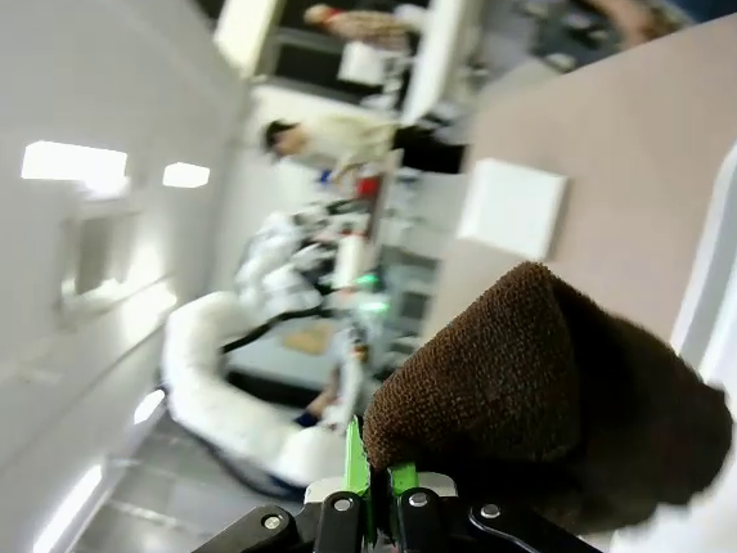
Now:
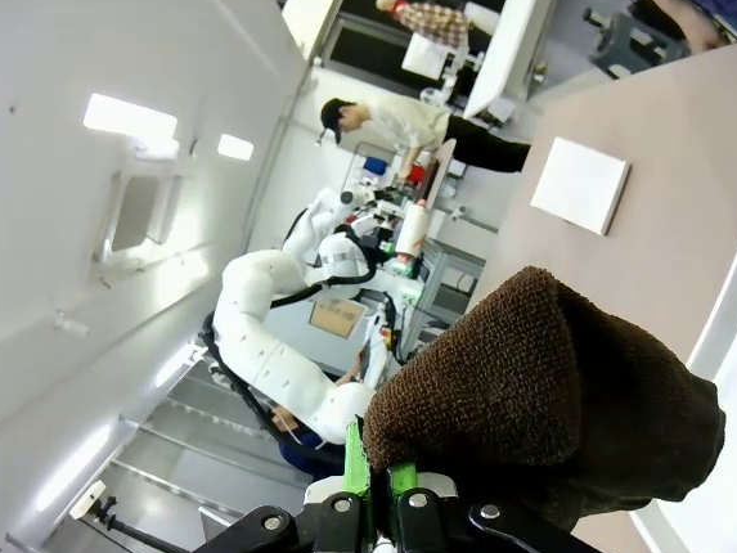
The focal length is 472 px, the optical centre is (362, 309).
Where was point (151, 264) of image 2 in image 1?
[116, 302]
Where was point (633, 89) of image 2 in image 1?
[566, 93]
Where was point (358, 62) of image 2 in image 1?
[301, 74]
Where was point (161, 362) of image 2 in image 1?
[137, 401]
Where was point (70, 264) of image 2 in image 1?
[32, 316]
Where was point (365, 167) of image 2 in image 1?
[321, 180]
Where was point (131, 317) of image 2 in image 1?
[102, 358]
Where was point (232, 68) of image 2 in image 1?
[174, 97]
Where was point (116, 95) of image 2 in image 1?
[58, 141]
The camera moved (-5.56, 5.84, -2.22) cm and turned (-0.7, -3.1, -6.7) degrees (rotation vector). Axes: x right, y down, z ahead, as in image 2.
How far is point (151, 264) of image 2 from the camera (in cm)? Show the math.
Same point in image 1: (116, 302)
Lens distortion: too large to triangulate
Depth ≈ 307.3 cm
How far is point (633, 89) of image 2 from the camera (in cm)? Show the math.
Same point in image 1: (566, 93)
Lens distortion: too large to triangulate
Depth ≈ 57.1 cm
